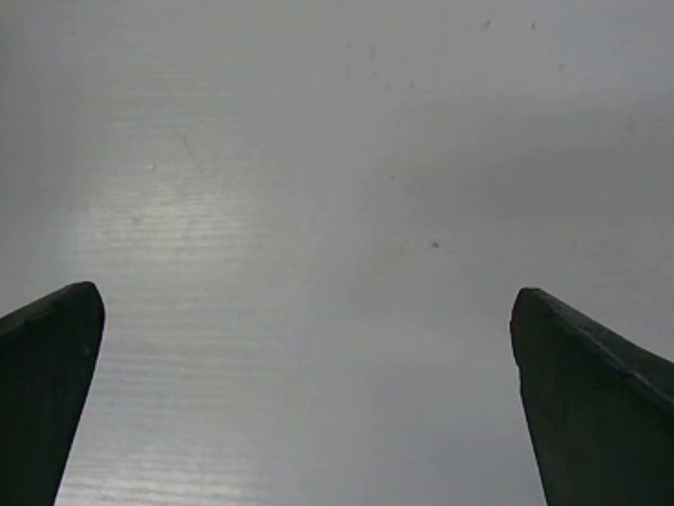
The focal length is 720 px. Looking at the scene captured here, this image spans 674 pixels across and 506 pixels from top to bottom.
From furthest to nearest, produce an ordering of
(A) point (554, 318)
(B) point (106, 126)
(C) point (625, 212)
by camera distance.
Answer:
(B) point (106, 126) > (C) point (625, 212) > (A) point (554, 318)

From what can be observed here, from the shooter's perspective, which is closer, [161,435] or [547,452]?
[547,452]

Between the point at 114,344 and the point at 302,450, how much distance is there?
0.094m

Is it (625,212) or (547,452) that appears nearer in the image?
(547,452)

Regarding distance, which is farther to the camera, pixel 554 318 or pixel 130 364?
pixel 130 364

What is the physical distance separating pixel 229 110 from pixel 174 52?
3.8 cm

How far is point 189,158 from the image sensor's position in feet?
1.041

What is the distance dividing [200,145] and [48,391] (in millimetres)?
206

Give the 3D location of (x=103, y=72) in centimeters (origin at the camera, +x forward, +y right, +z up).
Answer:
(32.4, -10.7, 8.3)

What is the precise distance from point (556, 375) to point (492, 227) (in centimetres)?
18.8

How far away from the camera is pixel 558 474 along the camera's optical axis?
4.76 inches

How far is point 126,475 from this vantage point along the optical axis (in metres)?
0.310

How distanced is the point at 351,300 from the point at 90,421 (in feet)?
0.409

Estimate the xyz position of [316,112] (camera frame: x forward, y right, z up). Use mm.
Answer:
(314, -9, 62)

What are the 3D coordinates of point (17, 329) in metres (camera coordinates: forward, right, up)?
(0.115, -0.051, -0.012)

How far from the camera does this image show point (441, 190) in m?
0.307

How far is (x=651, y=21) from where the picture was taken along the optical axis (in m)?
0.304

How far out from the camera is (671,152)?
0.984 feet

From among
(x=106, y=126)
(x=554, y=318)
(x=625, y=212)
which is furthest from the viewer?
(x=106, y=126)

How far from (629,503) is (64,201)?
28.4cm

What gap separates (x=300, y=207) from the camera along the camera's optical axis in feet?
1.023

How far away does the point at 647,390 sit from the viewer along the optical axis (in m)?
0.090

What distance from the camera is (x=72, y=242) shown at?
319 mm
